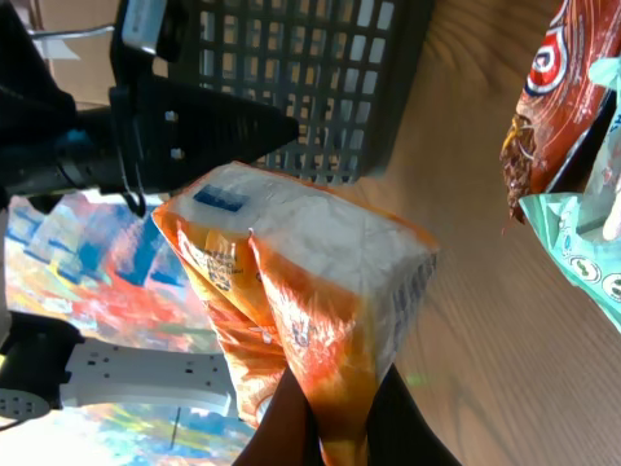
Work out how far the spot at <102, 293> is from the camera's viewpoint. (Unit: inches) 45.0
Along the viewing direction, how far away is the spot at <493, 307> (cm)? 29.3
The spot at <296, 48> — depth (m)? 0.450
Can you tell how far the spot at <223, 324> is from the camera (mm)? 105
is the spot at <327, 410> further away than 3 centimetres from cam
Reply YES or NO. YES
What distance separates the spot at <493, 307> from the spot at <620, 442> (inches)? 4.6
